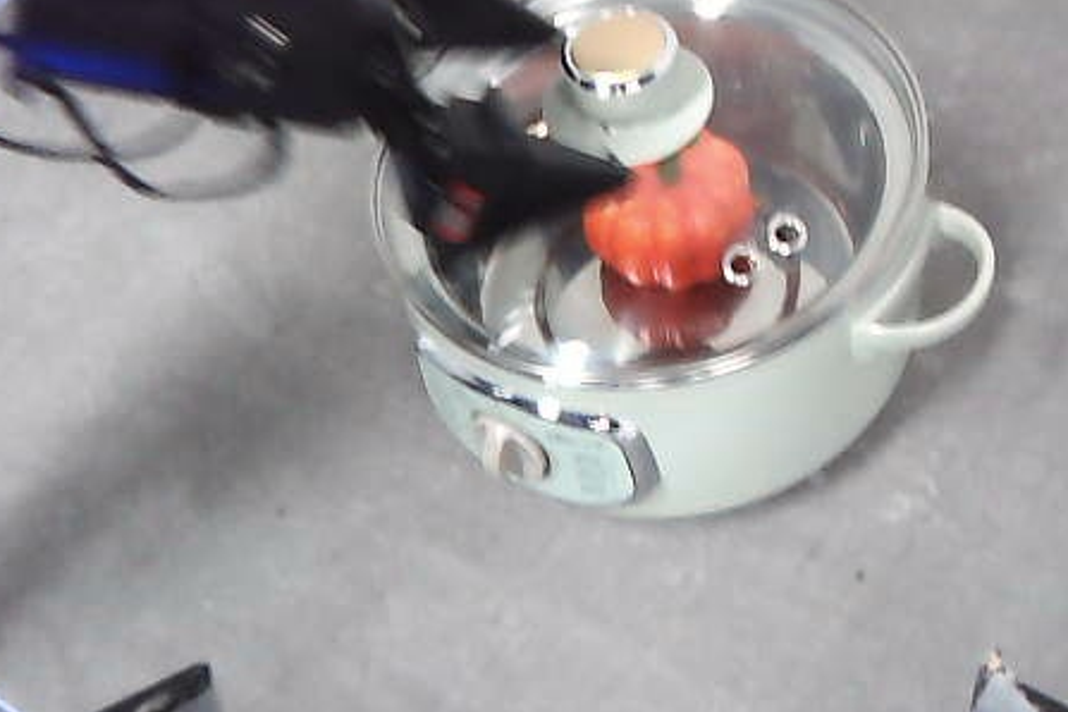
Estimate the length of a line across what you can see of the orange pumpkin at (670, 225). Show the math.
True span ~ 7.7 cm
Endpoints: (603, 262), (749, 184)
Apparent span = sqrt((749 - 603)**2 + (262 - 184)**2) = 166 px
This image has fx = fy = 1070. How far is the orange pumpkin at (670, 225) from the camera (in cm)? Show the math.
Depth = focal length * true span / apparent span = 1070 * 7.7 / 166 = 49.6 cm
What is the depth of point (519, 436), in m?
0.454
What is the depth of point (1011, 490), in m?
0.516
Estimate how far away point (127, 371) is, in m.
0.637
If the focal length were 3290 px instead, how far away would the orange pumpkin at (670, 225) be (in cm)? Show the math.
Depth = focal length * true span / apparent span = 3290 * 7.7 / 166 = 152.6 cm
